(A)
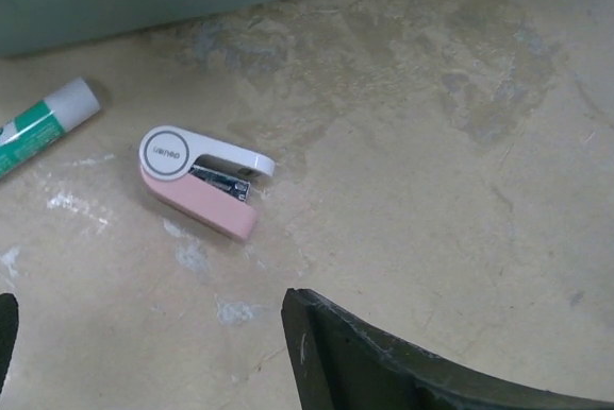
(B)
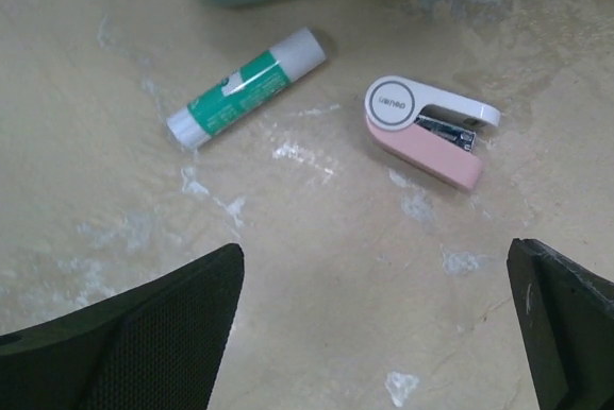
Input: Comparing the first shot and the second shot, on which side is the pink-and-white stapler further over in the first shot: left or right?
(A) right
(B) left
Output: (B) left
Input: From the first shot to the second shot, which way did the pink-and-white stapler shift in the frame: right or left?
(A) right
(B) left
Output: (A) right
